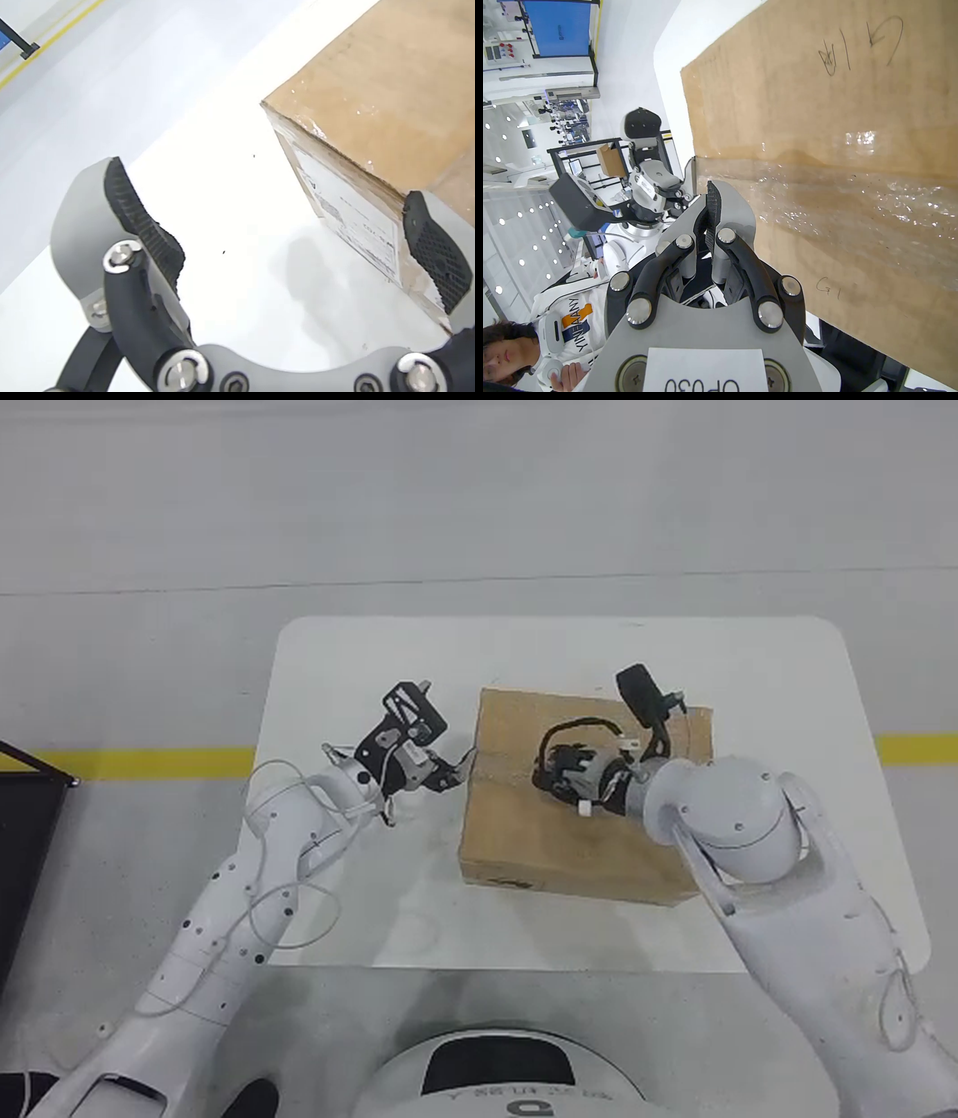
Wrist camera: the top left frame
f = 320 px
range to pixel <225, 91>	422 millimetres
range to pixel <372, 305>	245 millimetres
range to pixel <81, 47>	2101 millimetres
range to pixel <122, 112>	1610 millimetres
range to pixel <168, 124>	1444 millimetres
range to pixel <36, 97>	2013 millimetres
